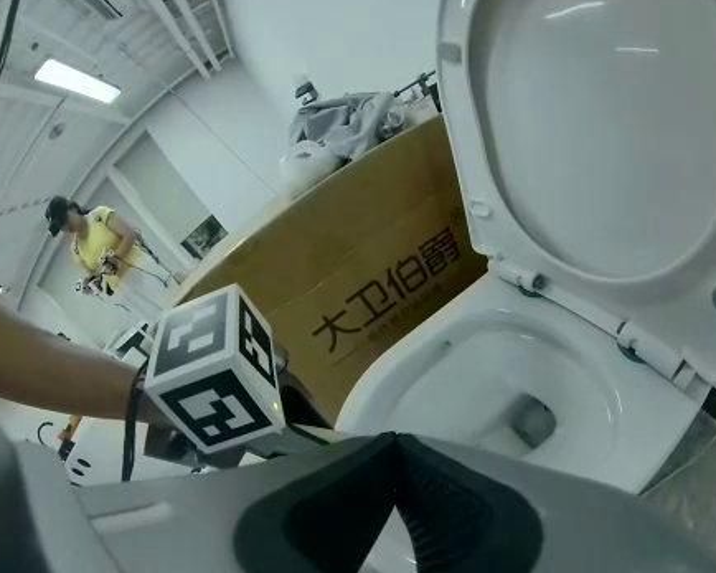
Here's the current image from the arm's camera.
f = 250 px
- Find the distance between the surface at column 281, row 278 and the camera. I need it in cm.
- 41 cm
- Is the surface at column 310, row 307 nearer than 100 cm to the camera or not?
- Yes
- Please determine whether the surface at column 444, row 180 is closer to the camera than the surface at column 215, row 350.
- No
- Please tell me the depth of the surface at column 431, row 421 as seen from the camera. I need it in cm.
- 37 cm
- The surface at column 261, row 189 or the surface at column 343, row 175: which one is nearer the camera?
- The surface at column 343, row 175
